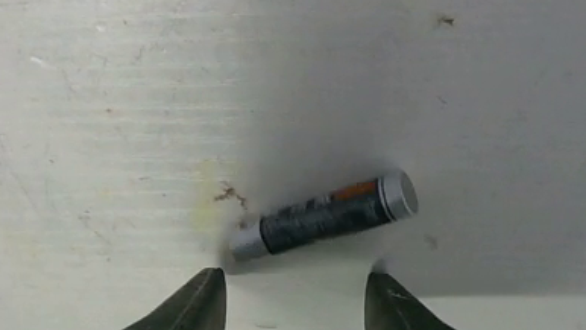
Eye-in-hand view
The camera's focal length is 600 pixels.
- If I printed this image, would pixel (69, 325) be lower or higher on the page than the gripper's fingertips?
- Lower
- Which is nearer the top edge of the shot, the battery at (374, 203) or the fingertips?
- The battery at (374, 203)
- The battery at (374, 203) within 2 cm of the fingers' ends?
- No
